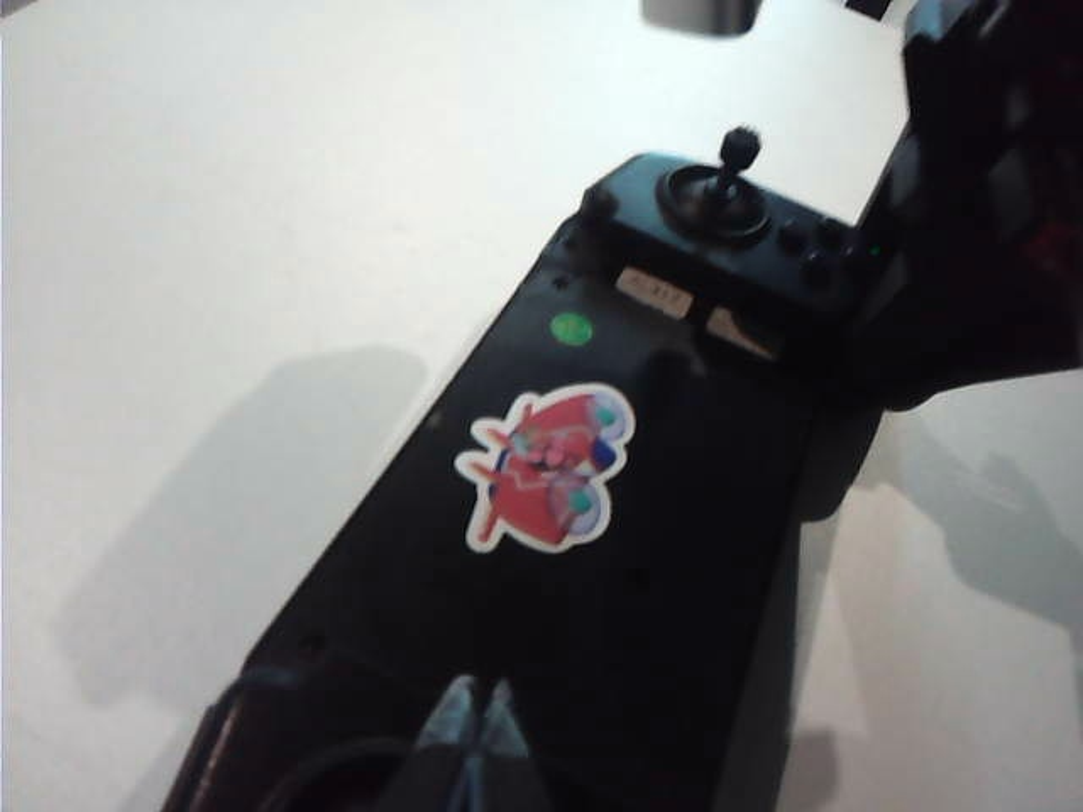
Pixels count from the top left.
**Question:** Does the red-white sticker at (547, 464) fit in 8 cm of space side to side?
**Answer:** Yes

